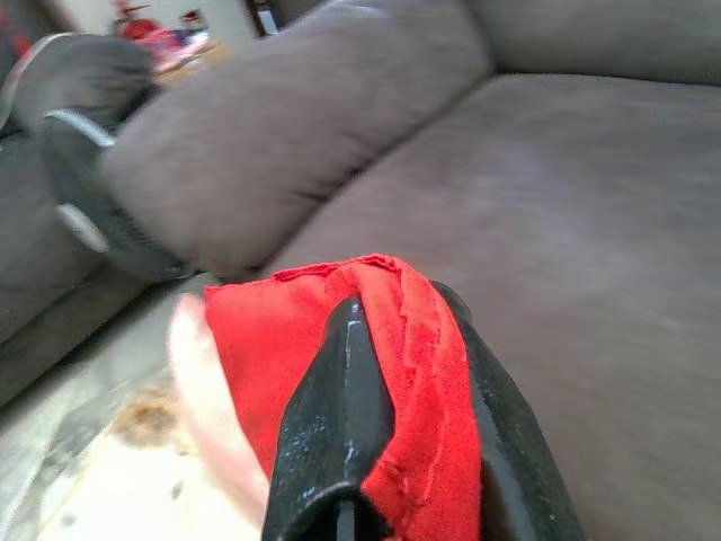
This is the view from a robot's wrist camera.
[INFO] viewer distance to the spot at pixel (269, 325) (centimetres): 12
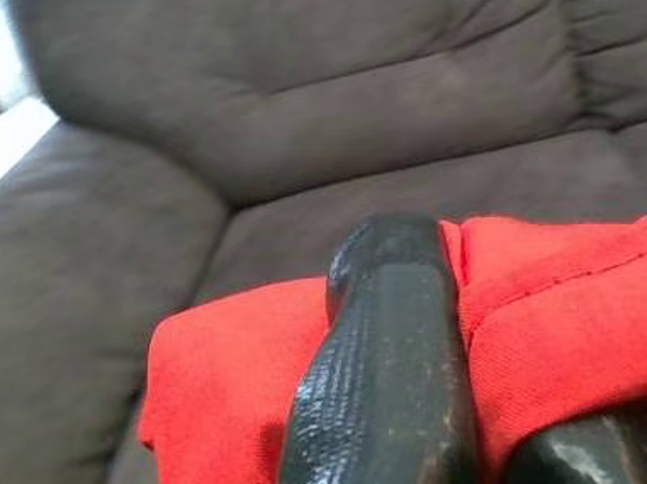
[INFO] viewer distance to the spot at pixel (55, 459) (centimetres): 54
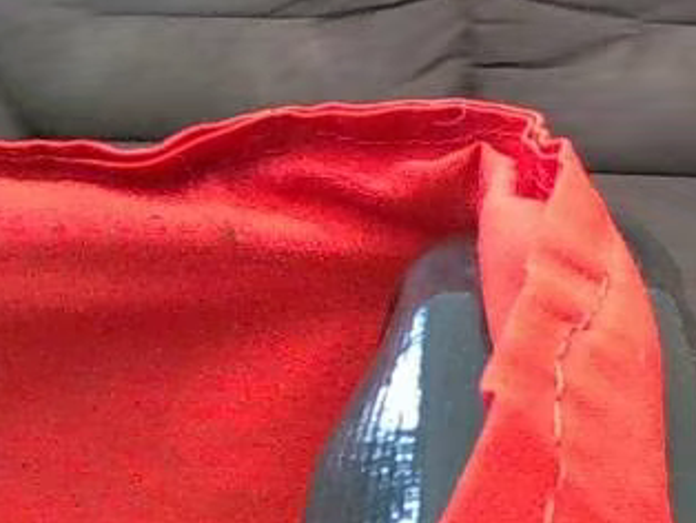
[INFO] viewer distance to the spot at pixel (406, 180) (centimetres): 9
